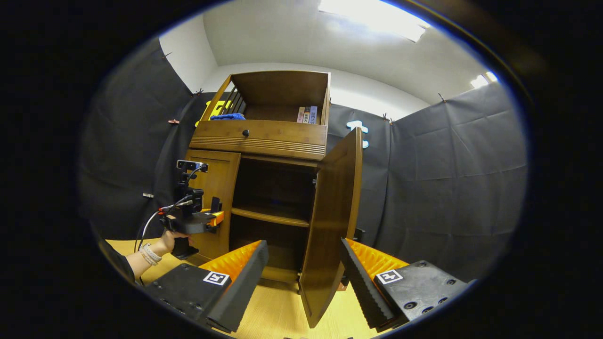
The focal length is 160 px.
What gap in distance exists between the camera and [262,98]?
0.890 metres

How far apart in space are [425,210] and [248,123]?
3.468 feet

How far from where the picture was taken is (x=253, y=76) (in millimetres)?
684

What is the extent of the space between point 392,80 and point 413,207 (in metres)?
2.138

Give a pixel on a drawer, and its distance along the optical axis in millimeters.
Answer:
[259,136], 495 millimeters

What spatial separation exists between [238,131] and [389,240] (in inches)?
45.80

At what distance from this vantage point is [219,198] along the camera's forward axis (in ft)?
1.395

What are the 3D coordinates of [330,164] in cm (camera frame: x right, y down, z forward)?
(6.0, -2.2, 31.7)

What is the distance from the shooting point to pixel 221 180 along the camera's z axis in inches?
18.61

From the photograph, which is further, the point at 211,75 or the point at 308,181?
the point at 211,75

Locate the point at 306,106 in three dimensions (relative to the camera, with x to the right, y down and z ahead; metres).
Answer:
(0.030, -0.511, 0.922)

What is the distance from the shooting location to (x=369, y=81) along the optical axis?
1648mm

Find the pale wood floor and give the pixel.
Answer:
[278, 310]

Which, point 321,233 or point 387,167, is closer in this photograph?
point 321,233

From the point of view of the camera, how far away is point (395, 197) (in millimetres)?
931

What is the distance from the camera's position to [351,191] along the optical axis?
7.12 inches

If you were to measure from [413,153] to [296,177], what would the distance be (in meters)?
0.856

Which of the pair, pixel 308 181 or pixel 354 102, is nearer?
pixel 308 181

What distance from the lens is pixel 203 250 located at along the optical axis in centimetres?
42.3
